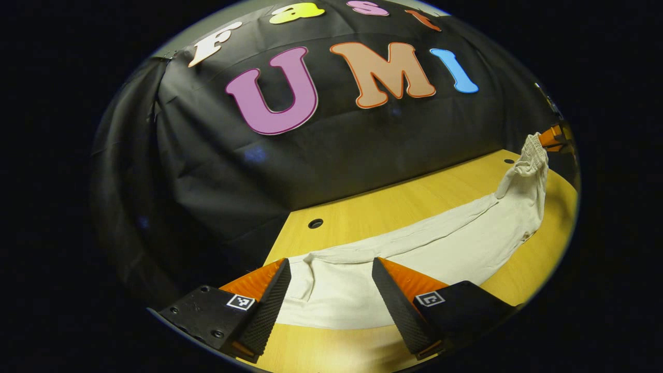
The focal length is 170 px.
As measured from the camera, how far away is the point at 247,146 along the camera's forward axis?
497 mm

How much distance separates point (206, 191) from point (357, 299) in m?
0.643

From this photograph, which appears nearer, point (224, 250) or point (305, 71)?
point (305, 71)

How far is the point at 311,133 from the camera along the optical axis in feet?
1.639

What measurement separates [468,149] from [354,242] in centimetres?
63.9

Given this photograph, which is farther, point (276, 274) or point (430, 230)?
point (430, 230)

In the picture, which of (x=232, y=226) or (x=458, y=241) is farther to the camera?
(x=232, y=226)

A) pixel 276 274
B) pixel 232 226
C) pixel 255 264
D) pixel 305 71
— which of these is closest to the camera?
pixel 276 274

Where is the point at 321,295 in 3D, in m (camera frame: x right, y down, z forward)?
(-0.017, 0.212, 0.240)

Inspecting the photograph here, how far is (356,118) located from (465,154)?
498 millimetres

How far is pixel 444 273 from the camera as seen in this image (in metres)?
0.191

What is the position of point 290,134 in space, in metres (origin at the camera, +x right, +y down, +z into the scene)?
(-0.131, -0.203, 0.498)

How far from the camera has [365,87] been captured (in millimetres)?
415

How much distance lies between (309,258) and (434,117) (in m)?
0.633

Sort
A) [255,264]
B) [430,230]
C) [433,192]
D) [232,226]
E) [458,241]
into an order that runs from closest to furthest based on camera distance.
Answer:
[458,241] < [430,230] < [433,192] < [232,226] < [255,264]

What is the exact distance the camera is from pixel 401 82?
0.397m

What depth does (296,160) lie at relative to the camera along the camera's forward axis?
0.546 meters

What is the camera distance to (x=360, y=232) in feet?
1.360

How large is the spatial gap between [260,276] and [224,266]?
767mm

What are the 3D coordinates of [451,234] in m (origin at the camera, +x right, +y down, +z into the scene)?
(0.253, 0.106, 0.272)

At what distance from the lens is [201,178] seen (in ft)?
1.626

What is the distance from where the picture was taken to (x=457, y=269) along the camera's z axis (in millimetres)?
185

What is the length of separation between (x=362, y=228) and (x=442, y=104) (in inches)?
22.28
